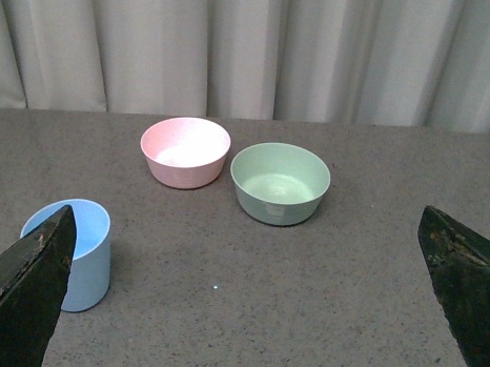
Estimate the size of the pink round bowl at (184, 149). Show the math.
Real size: about 11.3 cm
Edge pixels: (143, 153), (226, 153)
Size in the image = 226 - 143 = 83 px
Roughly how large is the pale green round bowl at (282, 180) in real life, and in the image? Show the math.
Real size: about 11.4 cm
Edge pixels: (235, 184), (329, 184)
Size in the image = 329 - 235 = 94 px
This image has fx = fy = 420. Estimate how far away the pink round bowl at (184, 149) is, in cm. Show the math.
Distance = focal length * real size / size in the image = 420 * 11.3 / 83 = 57.2 cm
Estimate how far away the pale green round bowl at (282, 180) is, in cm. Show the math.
Distance = focal length * real size / size in the image = 420 * 11.4 / 94 = 50.9 cm
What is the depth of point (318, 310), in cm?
39.4
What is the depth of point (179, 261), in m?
0.443
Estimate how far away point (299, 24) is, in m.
0.657
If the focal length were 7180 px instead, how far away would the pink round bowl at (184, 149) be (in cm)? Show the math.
Distance = focal length * real size / size in the image = 7180 * 11.3 / 83 = 977.5 cm
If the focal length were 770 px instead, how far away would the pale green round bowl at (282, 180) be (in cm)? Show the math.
Distance = focal length * real size / size in the image = 770 * 11.4 / 94 = 93.4 cm
